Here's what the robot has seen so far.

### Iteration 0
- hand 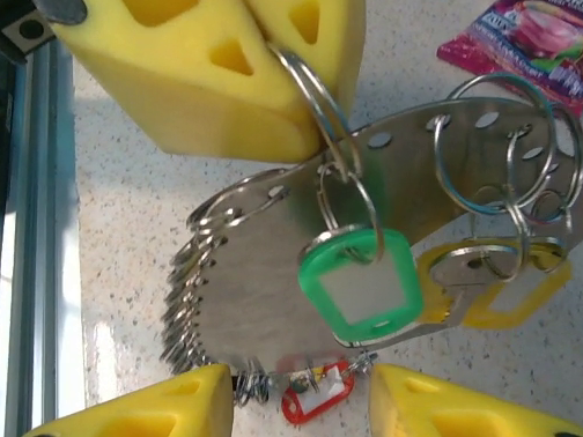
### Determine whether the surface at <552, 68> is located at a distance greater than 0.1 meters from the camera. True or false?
true


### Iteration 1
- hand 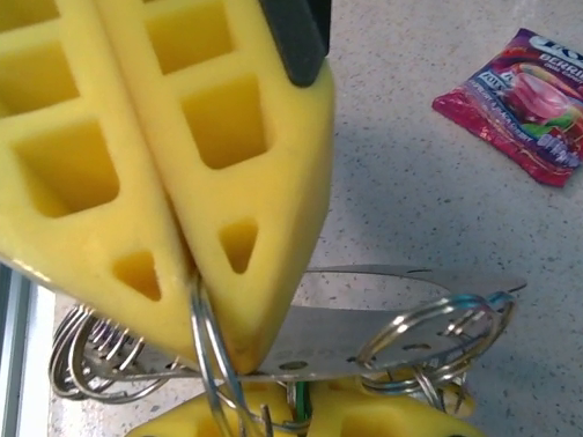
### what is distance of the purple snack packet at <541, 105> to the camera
about 0.377 meters

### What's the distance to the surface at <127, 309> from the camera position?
about 0.052 meters

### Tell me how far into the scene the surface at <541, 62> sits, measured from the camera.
about 0.396 meters

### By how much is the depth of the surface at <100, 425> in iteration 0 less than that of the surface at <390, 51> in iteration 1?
0.383 meters

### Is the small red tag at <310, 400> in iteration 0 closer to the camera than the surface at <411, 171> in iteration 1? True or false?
true


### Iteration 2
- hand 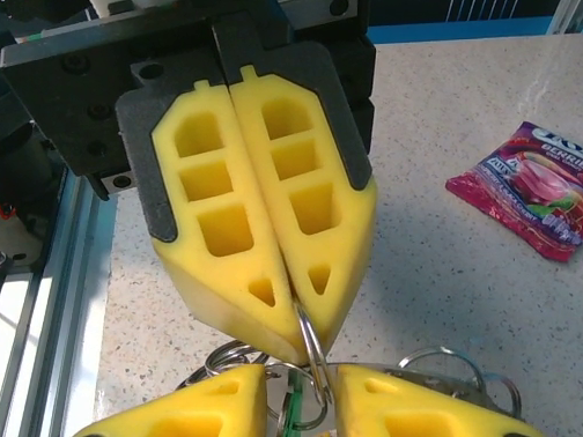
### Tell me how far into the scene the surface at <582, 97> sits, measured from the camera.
about 0.570 meters

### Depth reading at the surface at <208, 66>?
about 0.117 meters


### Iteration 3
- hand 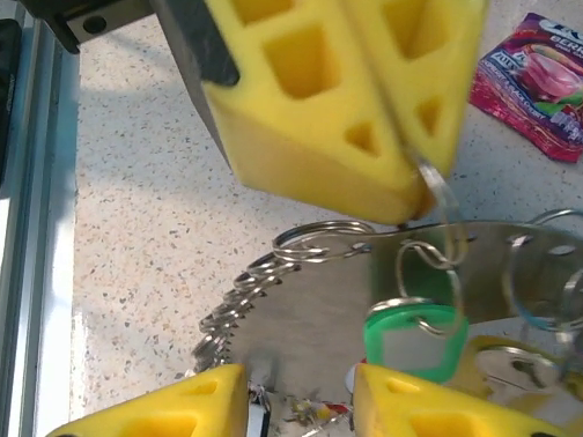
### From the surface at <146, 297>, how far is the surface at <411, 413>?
about 0.250 meters


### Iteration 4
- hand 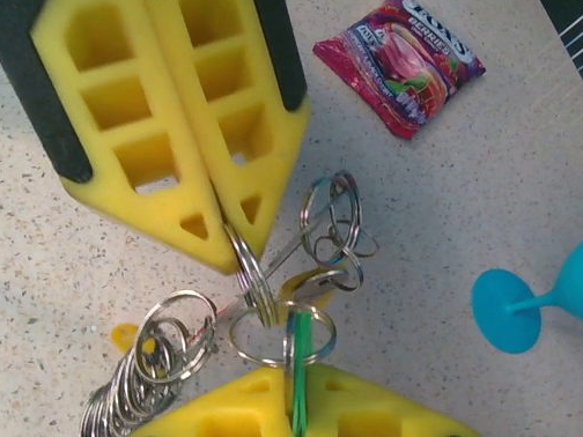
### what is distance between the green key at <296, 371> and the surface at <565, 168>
about 0.527 meters

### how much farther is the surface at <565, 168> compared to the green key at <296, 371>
about 0.423 meters

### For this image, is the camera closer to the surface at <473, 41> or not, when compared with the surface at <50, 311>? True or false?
false

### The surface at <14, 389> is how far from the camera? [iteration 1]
about 0.278 meters

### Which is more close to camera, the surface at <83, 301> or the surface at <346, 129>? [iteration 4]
the surface at <83, 301>

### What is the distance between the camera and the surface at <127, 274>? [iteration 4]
about 0.306 meters

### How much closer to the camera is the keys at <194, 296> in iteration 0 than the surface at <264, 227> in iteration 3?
0.212 meters

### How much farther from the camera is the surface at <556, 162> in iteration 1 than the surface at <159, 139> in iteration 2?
0.252 meters

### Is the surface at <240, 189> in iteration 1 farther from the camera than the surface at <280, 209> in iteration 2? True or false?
false

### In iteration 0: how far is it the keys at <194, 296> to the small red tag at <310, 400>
about 0.168 meters

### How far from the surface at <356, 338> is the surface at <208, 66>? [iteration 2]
about 0.272 meters

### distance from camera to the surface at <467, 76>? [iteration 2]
about 0.598 meters

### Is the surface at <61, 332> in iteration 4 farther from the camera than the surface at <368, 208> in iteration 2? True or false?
true

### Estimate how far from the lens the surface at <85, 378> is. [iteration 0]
about 0.272 meters

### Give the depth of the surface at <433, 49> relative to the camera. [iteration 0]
about 0.409 meters

